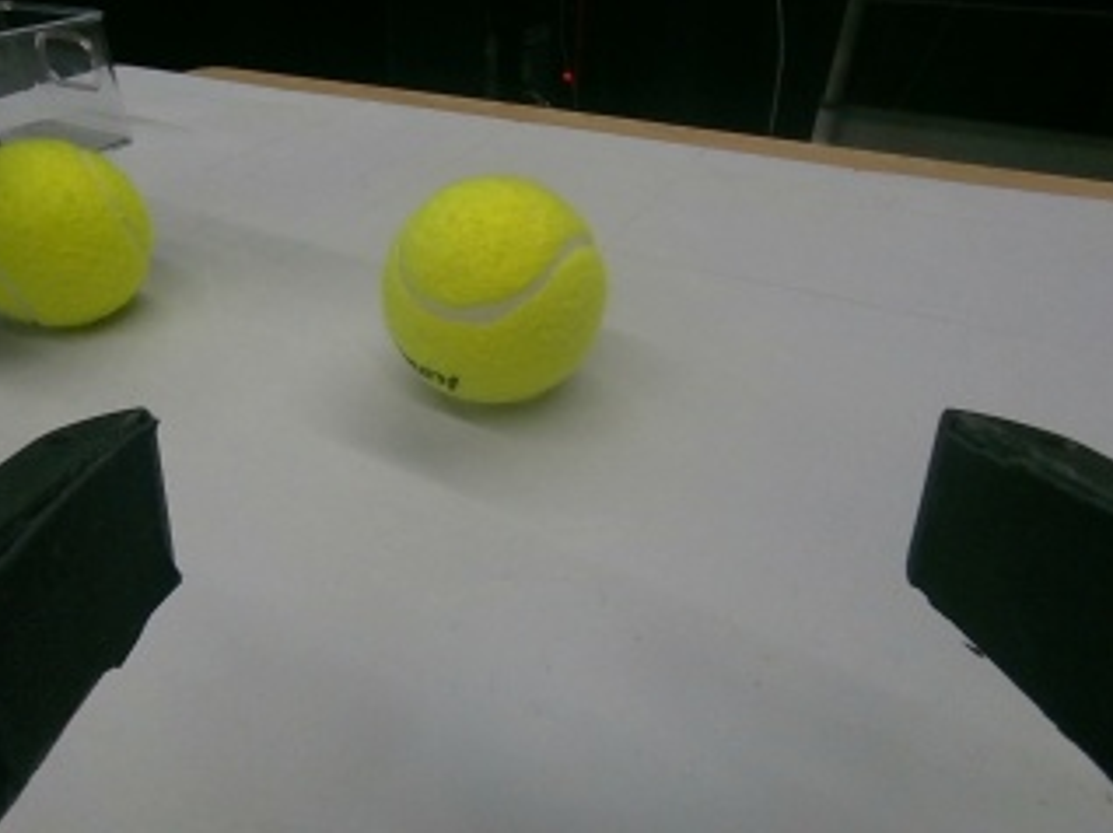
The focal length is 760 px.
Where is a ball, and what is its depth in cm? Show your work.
Position in the image: (495, 267)
Opposite edges: (493, 176), (493, 400)
Size in pixels = 400 - 176 = 224 px
Actual size ≈ 6.2 cm
Distance from the camera = focal length × actual size / size in pixels = 760 × 6.2 / 224 = 21.0 cm
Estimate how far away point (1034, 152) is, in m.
1.383
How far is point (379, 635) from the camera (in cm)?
17.3
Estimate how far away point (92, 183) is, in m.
0.257
